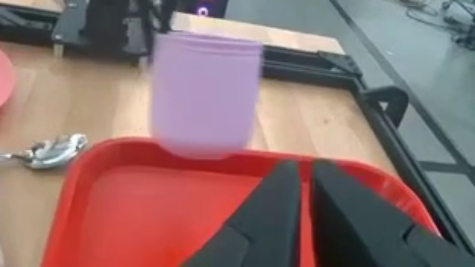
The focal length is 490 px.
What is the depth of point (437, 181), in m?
2.240
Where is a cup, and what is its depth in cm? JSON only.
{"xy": [205, 96], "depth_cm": 36.3}
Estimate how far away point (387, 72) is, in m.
3.147
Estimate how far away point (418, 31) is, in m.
4.018
